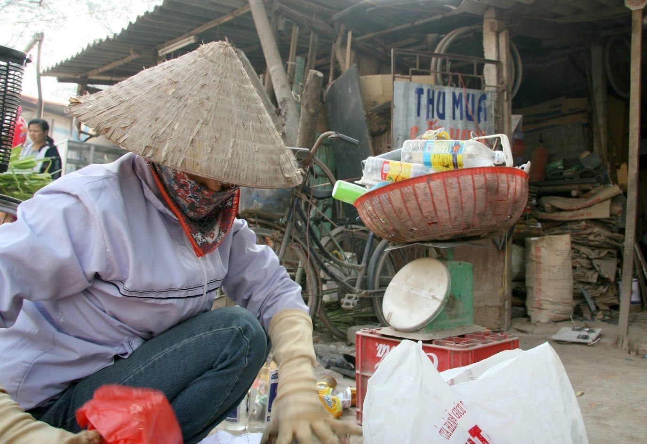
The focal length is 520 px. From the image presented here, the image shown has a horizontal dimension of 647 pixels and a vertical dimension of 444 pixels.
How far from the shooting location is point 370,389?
168 centimetres

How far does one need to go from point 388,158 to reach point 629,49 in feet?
14.8

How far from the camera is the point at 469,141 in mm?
2359

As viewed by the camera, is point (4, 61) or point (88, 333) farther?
point (4, 61)

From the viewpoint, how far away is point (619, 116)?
6309 mm

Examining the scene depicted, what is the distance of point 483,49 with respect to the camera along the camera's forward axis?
5910 millimetres

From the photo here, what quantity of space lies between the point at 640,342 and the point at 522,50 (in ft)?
11.8

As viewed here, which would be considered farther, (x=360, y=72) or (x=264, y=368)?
(x=360, y=72)

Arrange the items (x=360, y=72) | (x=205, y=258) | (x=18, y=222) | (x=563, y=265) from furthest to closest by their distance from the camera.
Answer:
(x=360, y=72) → (x=563, y=265) → (x=205, y=258) → (x=18, y=222)

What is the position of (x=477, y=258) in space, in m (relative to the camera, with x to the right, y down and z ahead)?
(1.31, 0.31, 4.43)

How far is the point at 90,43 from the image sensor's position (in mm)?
6414

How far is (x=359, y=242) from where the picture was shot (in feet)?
14.7

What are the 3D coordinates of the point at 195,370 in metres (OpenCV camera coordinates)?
(-0.36, 0.41, 1.44)

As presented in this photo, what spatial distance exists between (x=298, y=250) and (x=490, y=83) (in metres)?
2.36

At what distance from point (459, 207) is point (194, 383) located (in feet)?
4.27

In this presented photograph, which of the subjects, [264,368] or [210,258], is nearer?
[210,258]

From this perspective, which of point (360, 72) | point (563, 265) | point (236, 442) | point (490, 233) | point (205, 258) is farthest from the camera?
point (360, 72)

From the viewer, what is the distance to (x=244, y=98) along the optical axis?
1466 mm

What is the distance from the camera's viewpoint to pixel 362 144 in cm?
508

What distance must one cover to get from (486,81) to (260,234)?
2549mm

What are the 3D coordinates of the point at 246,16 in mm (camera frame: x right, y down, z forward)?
(-824, -2194, 5551)

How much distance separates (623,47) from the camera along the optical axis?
5828 millimetres

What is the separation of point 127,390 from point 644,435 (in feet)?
6.97
